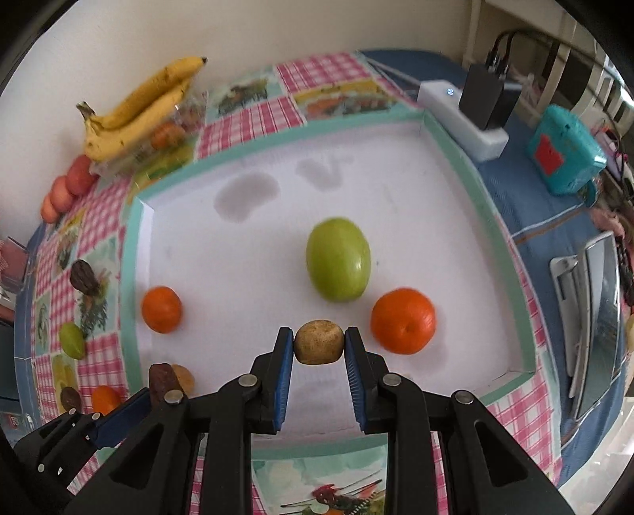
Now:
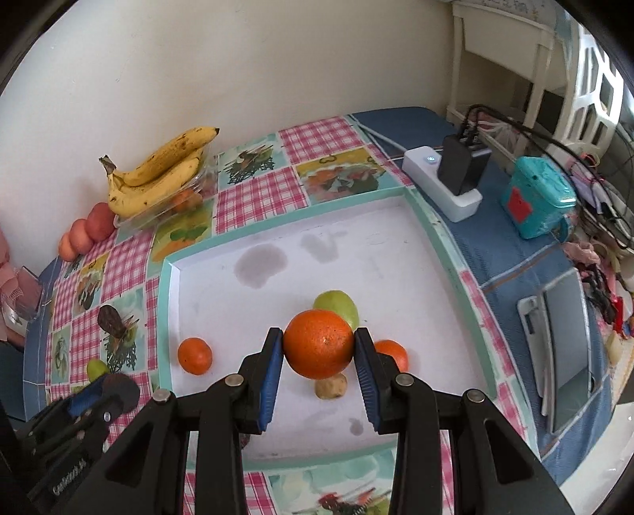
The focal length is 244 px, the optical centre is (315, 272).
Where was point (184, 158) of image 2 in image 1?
[166, 92]
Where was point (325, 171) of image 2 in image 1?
[328, 100]
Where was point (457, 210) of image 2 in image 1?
[483, 148]
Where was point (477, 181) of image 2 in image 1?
[504, 119]
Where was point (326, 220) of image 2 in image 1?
[328, 143]
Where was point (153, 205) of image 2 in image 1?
[130, 144]
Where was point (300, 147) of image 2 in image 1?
[299, 78]
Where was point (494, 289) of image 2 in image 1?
[526, 241]
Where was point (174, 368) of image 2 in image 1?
[140, 325]
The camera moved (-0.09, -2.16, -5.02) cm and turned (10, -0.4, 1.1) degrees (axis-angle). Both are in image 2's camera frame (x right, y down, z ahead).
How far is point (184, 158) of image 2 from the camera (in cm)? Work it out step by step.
Same point in image 1: (166, 92)
Lens distortion: too large to triangulate
Estimated depth ≈ 29.9 cm
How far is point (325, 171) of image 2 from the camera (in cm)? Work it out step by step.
Same point in image 1: (328, 100)
Lens distortion: too large to triangulate
Estimated depth ≈ 31.9 cm
